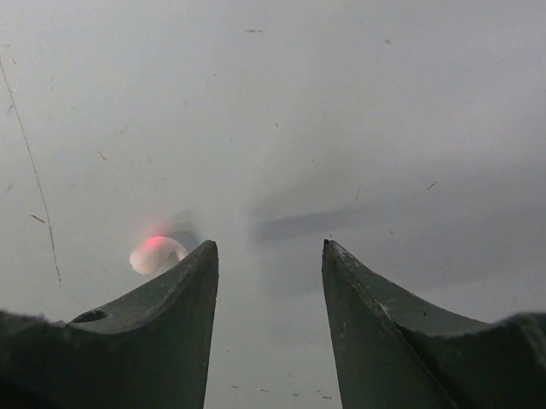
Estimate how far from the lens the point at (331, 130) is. 17.9 cm
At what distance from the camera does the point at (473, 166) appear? 19.5 cm
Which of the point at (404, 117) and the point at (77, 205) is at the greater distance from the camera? The point at (404, 117)
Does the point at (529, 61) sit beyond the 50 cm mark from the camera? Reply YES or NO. NO
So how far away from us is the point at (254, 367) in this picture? 17.4 cm
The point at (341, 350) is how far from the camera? 10.6 cm
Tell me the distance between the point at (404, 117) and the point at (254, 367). 14.4 cm
